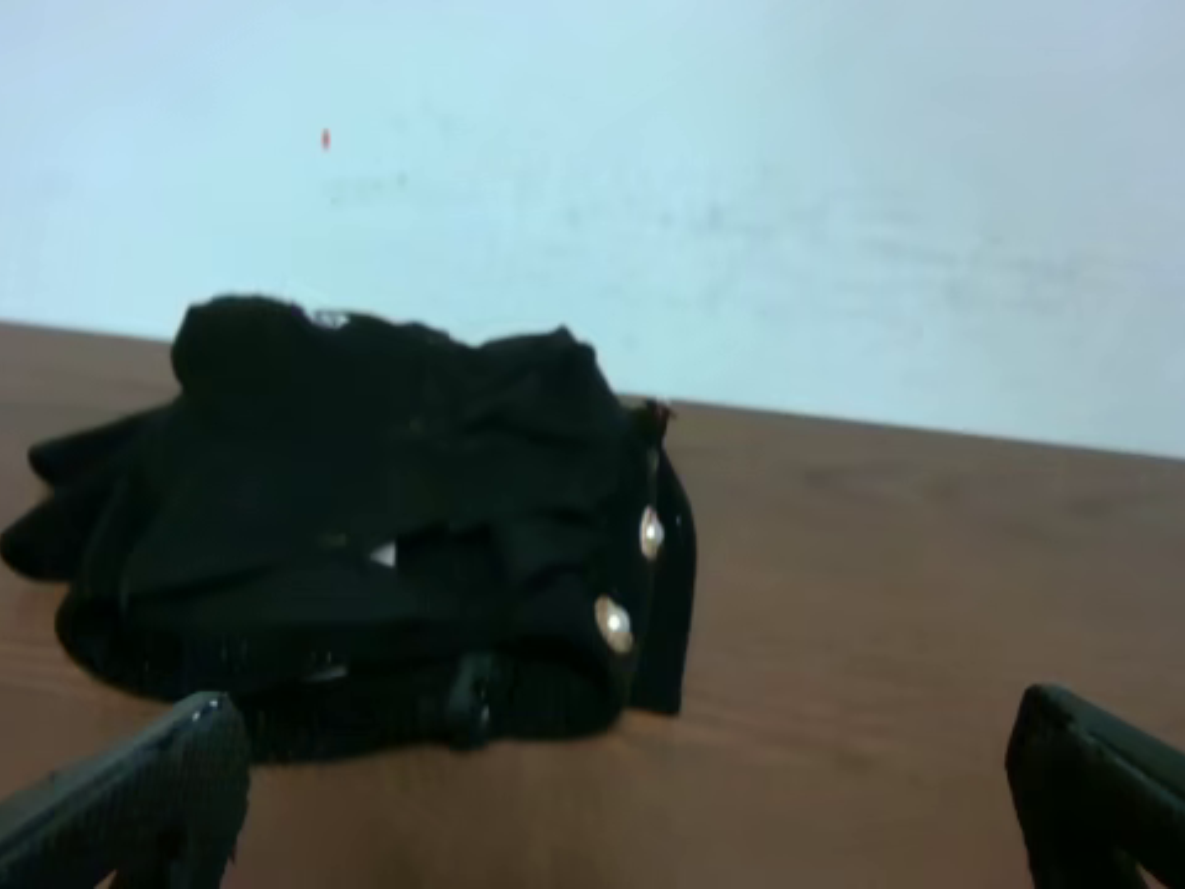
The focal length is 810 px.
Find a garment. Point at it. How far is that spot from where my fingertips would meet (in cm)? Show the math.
Where the fingertips would meet: pixel (606, 729), depth ≈ 9.5 cm
Garment: pixel (364, 445), depth ≈ 36.7 cm
Forward = object depth - fingertip depth = 36.7 - 9.5 = 27.2 cm
Right of the fingertips ≈ -11.3 cm
Down from the fingertips ≈ -3.4 cm
Distance = √(forward² + right² + down²) = √(27.2² + (-11.3)² + (-3.4)²) = 29.6 cm
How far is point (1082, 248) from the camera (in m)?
0.590
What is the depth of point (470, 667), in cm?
31.0
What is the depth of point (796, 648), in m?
0.411
